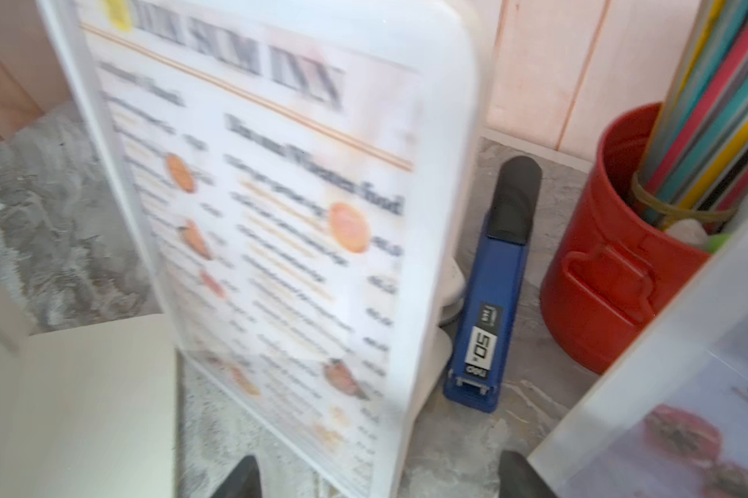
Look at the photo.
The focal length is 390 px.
If columns are counted from the image's right edge, is the red pencil cup at (618, 270)'s column number minus the top DIM SUM INN menu at (265, 126)'s positive or negative?

negative

Is this statement false or true: the red pencil cup at (618, 270) is not to the left of the top DIM SUM INN menu at (265, 126)?

true

If a depth map placed the red pencil cup at (618, 270) at the distance where the top DIM SUM INN menu at (265, 126) really is, would the mapped distance for the red pencil cup at (618, 270) be too low or too high?

too low

